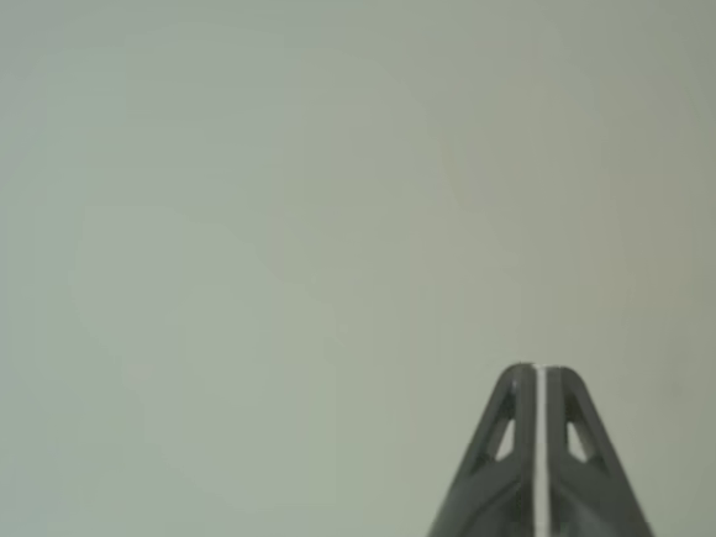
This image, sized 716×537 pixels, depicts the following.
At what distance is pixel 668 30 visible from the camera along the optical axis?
54.7 centimetres

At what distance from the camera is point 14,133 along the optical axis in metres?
0.686

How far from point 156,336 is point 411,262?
29.8 centimetres

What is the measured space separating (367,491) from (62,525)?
0.398 m

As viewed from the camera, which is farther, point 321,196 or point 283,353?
point 283,353

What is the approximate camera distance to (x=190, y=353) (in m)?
0.750

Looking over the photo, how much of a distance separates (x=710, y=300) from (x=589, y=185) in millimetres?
206

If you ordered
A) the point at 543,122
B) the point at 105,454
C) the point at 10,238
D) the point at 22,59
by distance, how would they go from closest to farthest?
the point at 543,122 → the point at 22,59 → the point at 10,238 → the point at 105,454

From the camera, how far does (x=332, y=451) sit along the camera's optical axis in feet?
2.555

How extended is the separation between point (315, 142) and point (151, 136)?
156 millimetres

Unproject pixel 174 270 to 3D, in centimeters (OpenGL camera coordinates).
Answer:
(-18.8, -0.6, -71.6)

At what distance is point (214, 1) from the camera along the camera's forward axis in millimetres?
614

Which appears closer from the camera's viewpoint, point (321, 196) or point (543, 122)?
point (543, 122)

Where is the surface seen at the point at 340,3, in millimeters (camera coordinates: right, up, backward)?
(-13, 239, -596)

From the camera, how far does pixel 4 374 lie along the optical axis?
2.581ft

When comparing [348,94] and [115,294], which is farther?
[115,294]

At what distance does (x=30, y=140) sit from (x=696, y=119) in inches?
25.81

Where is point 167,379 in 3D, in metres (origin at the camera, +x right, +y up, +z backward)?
(-0.214, -0.131, -0.766)

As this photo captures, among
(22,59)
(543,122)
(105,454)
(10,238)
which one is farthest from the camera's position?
(105,454)

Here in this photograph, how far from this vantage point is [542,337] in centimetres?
68.4

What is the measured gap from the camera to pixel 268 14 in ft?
2.001

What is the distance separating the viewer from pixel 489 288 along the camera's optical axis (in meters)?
0.672

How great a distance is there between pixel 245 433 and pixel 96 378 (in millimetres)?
174
